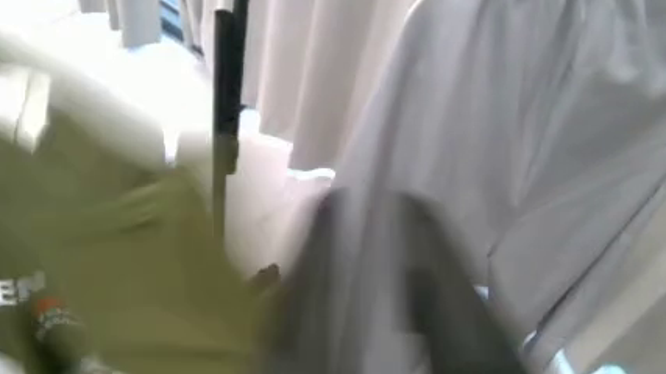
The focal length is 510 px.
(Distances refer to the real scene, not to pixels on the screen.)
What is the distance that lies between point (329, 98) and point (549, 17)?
3.602 ft

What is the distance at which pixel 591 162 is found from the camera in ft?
1.742

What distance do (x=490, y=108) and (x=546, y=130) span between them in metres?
0.080

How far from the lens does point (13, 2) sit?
2.030 metres

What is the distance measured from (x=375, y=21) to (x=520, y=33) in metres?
0.944

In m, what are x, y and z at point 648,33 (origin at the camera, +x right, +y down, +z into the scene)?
(0.261, -0.127, 0.426)

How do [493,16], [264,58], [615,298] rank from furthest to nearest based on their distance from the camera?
[264,58] > [615,298] > [493,16]

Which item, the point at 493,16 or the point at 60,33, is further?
the point at 60,33

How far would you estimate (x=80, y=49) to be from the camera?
1887 millimetres

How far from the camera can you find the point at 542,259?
62.3 cm

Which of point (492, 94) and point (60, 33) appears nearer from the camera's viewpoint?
point (492, 94)

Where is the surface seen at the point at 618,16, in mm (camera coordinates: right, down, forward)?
(226, -135, 408)

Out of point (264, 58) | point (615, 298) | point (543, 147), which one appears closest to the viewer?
point (543, 147)

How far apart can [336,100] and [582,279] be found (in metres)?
0.956

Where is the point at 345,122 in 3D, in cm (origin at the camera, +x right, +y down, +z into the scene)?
(3.5, -19.0, 149.8)

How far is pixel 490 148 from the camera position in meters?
0.479

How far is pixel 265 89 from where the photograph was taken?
1631 mm

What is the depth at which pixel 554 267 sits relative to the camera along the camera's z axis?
63.0 centimetres

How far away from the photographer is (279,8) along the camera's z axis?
4.774ft

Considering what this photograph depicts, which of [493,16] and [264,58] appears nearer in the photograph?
[493,16]

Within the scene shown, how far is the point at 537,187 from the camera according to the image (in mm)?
543

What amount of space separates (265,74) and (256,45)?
0.296 ft

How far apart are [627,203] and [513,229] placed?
0.129 m
